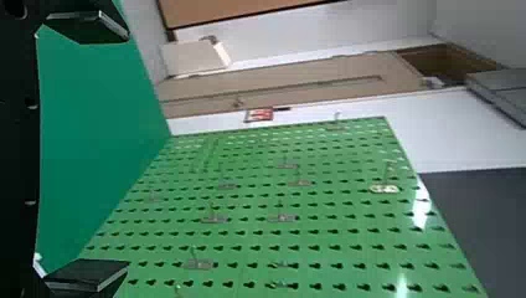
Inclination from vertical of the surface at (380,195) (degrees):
84
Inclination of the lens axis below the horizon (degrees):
29
